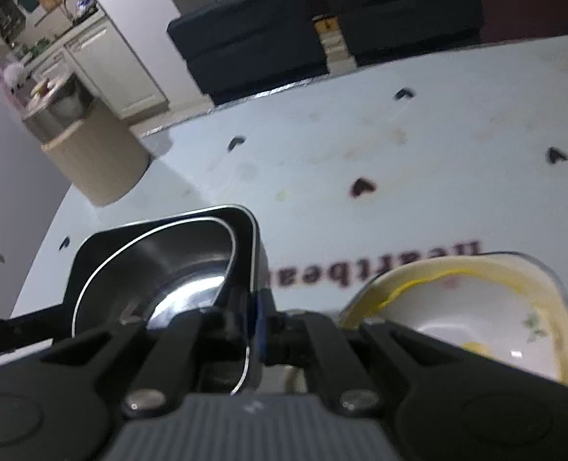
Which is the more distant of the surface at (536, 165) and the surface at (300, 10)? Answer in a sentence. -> Between the surface at (536, 165) and the surface at (300, 10), the more distant from the lens is the surface at (300, 10).
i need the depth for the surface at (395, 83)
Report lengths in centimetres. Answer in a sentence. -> The estimated depth of the surface at (395, 83) from the camera is 48.9 cm.
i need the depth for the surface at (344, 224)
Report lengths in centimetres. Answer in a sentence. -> Looking through the camera, the surface at (344, 224) is about 38.3 cm away.
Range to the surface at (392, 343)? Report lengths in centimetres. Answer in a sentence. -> The surface at (392, 343) has a depth from the camera of 8.0 cm.
